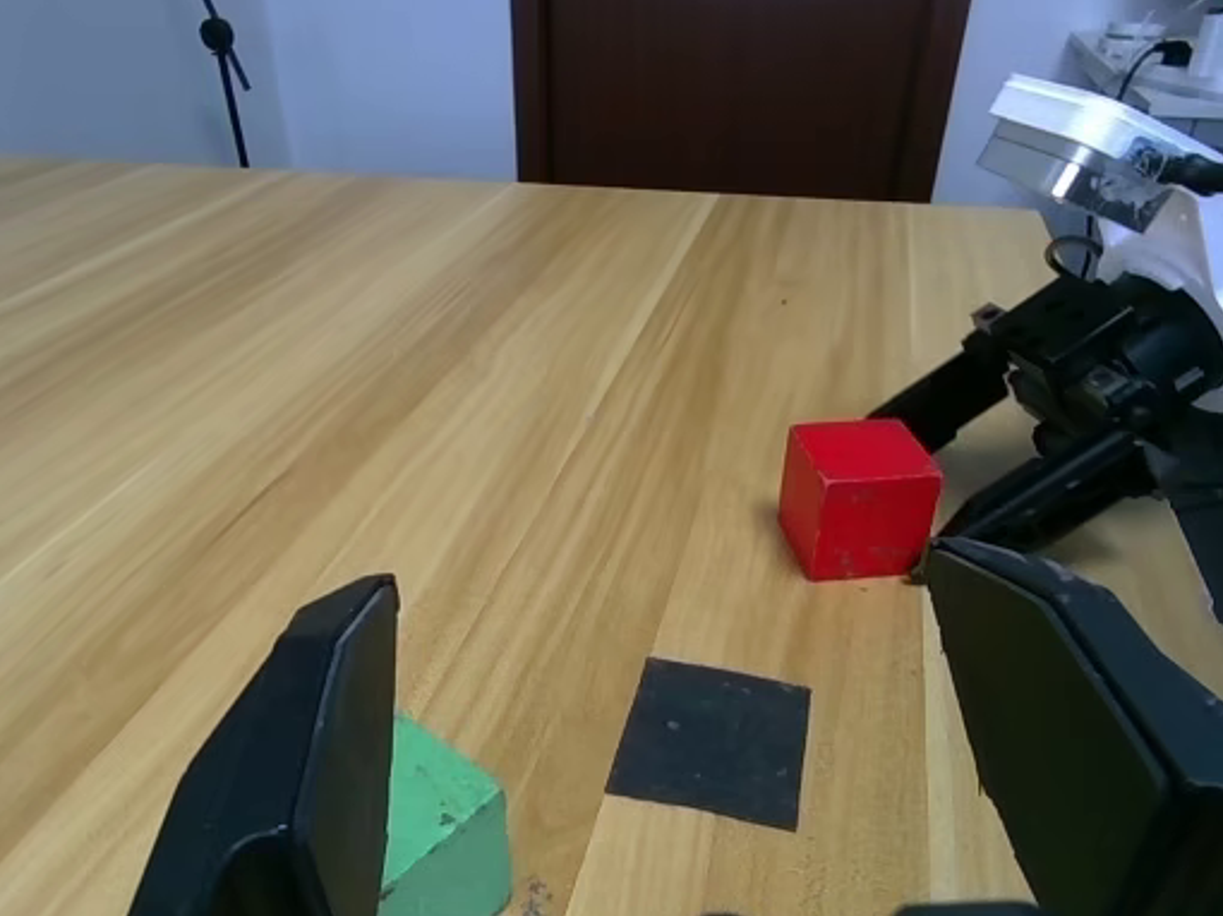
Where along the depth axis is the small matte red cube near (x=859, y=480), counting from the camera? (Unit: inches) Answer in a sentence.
Relative to the camera, the small matte red cube near (x=859, y=480) sits at a depth of 11.7 in.

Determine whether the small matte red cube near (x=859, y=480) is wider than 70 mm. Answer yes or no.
no

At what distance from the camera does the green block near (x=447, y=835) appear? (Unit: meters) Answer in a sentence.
The camera is separated from the green block near (x=447, y=835) by 0.188 m.

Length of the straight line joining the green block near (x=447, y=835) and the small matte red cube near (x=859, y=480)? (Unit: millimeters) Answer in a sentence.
A string stretched from the green block near (x=447, y=835) to the small matte red cube near (x=859, y=480) would measure 179 mm.

